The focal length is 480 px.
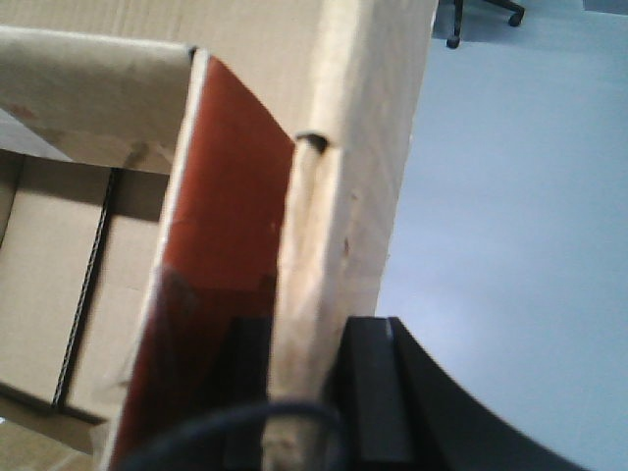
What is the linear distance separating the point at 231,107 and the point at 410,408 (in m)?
0.10

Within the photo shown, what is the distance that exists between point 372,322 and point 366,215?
1.68 inches

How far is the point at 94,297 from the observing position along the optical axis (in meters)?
0.27

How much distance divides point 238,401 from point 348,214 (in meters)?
0.05

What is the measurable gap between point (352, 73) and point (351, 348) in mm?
57

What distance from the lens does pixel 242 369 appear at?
90 mm

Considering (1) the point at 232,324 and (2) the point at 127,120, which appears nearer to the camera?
(1) the point at 232,324

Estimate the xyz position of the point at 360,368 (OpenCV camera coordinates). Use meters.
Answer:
(0.009, 0.027, 0.089)

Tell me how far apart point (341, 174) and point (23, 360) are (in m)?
0.25

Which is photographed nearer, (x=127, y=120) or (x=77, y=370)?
(x=127, y=120)

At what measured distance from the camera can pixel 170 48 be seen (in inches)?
5.78

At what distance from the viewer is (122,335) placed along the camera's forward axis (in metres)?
0.26

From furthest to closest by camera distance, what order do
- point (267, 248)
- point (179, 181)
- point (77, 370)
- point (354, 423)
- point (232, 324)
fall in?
point (77, 370) → point (267, 248) → point (179, 181) → point (232, 324) → point (354, 423)

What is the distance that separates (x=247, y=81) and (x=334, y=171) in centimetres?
17.5

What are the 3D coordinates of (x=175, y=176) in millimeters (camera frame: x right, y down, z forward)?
(-36, -12, 127)

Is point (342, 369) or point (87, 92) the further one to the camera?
point (87, 92)

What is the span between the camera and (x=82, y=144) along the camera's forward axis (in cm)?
23.8

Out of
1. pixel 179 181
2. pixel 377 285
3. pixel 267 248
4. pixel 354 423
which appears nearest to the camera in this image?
pixel 354 423

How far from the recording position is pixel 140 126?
203 millimetres

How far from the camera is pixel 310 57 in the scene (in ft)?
0.82

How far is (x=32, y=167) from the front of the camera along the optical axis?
0.29 metres

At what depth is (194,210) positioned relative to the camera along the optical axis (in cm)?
13.0

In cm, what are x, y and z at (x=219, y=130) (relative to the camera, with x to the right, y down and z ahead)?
(-2.7, -2.6, 14.1)
